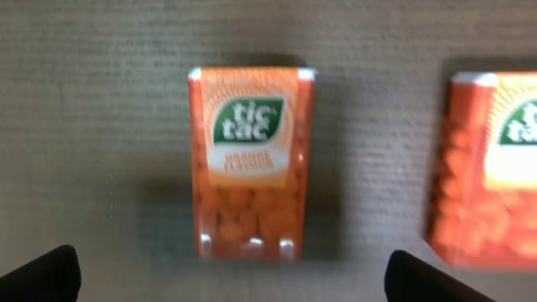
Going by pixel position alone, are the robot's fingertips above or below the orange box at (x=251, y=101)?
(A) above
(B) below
B

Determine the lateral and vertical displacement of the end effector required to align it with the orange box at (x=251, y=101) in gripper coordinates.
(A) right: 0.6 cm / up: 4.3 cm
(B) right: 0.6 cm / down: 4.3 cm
A

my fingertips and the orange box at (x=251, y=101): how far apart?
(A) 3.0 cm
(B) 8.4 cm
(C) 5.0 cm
C

